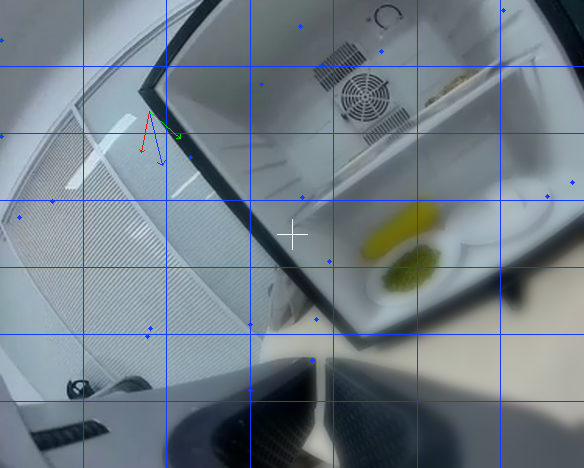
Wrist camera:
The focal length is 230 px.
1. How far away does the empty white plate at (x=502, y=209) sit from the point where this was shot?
23.0cm
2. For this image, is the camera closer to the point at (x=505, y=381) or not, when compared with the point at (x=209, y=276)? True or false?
true
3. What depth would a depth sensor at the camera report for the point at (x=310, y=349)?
44.4cm
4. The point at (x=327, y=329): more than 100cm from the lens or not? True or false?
false
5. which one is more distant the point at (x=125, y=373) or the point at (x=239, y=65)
the point at (x=125, y=373)
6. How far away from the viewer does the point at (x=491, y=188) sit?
30.0cm
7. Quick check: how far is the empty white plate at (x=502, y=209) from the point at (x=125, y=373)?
219.7cm
